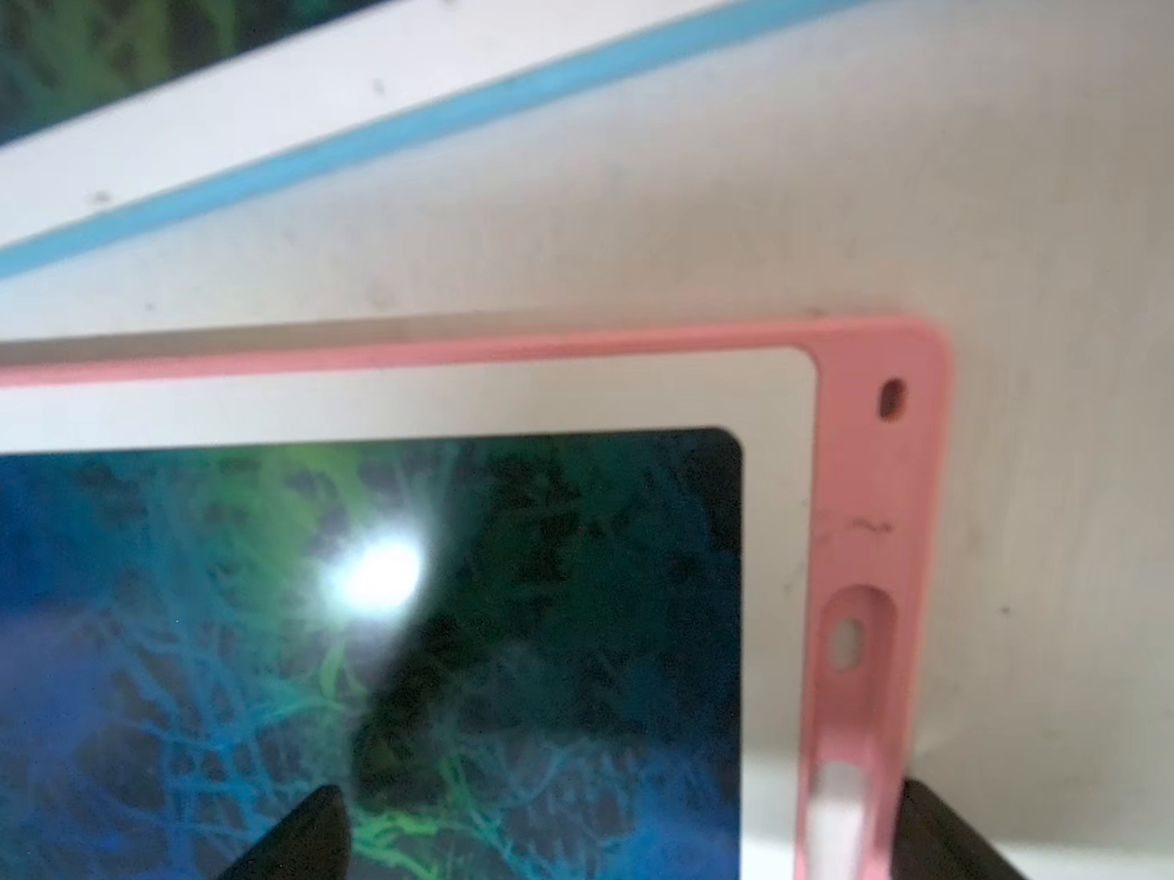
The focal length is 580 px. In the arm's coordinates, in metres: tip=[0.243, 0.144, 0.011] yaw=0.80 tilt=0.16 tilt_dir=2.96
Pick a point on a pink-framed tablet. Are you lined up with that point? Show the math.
Pink-framed tablet: pixel (522, 581)
Going straight down, the gripper lands at: (603, 825)
Gap right in the image ≈ -0.011 m
Gap up in the image ≈ 0.041 m
Image right, in the arm's axes = (cos(yaw), sin(yaw)) = (cos(0.80), sin(0.80)) = (0.697, 0.717)
Image up, in the arm's axes = (-sin(yaw), cos(yaw)) = (-0.717, 0.697)
Move = gap right × image right + gap up × image up = -0.011 × (0.697, 0.717) + 0.041 × (-0.717, 0.697) = (-0.037, 0.021) m
Target = tip + move = (0.243, 0.144) + (-0.037, 0.021) = (0.206, 0.165) m
Distance to move = √((-0.037)² + 0.021²) = 0.043 m
Lined up (within 0.02 m)? 0.043 ≥ 0.02, so no
